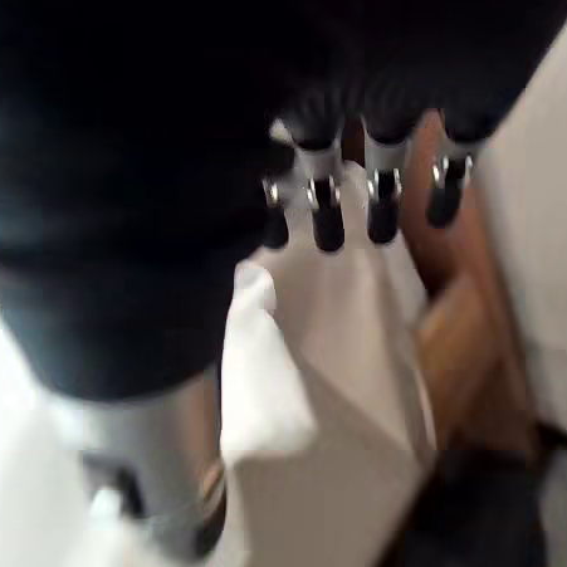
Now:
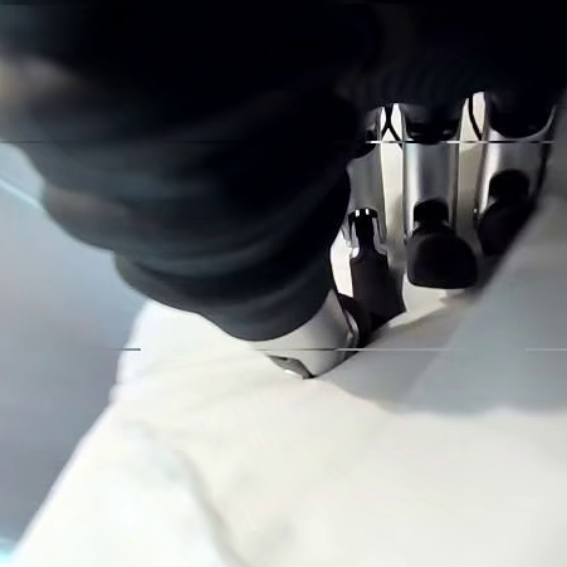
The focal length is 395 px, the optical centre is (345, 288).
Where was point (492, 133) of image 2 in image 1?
moved
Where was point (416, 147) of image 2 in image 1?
moved
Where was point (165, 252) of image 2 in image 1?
on the gripper
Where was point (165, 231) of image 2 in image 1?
on the gripper
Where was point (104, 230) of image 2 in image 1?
on the gripper
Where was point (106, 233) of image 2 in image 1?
on the gripper
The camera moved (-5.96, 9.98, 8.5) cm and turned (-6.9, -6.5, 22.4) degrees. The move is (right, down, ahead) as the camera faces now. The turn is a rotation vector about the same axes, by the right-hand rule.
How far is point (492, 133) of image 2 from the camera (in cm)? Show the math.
In image 1: it moved, so can't triangulate
Depth by eye ≈ 11.2 cm
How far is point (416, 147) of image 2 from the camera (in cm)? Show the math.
In image 1: it moved, so can't triangulate
Depth by eye ≈ 11.9 cm
